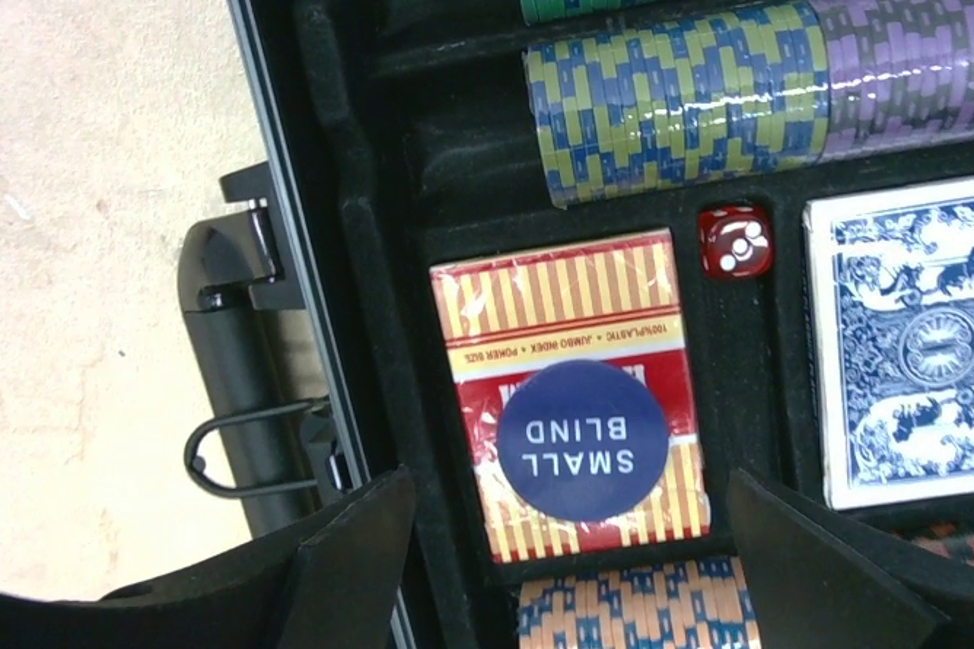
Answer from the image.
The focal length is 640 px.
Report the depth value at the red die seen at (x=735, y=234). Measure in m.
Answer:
0.169 m.
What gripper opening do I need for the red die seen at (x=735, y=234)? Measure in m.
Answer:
0.019 m.
